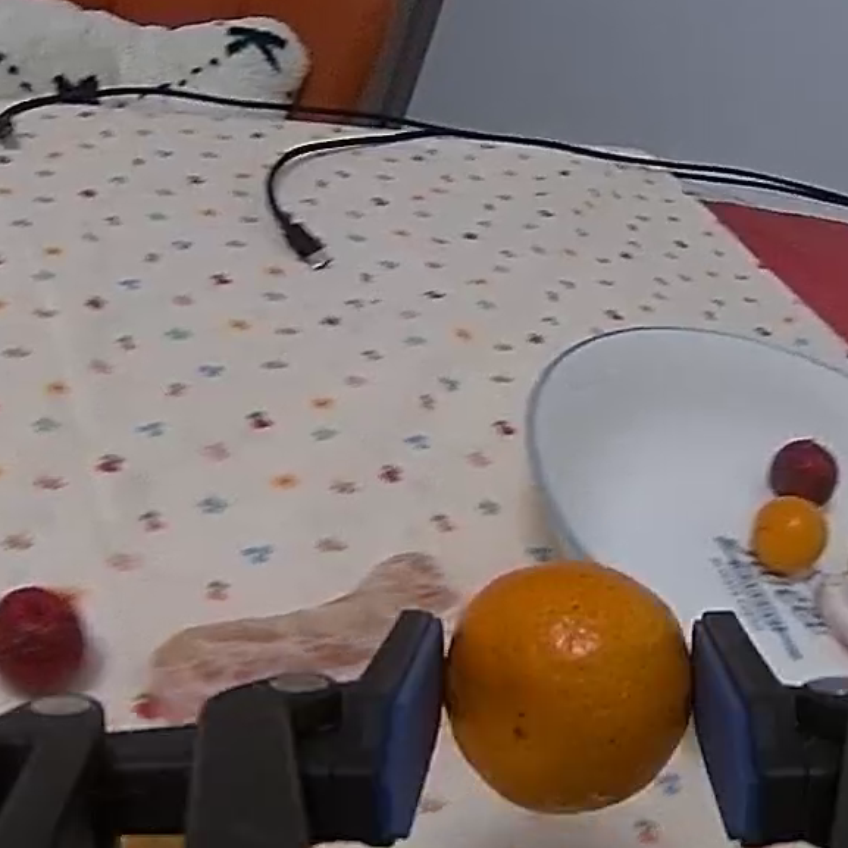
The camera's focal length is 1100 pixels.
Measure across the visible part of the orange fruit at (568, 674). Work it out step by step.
Real span ≈ 3.5 cm
Edge pixels: (568, 562), (568, 811)
Span in pixels = 811 - 562 = 249 px
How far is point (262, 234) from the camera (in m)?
0.442
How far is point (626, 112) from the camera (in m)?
1.466
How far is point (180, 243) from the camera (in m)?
0.413
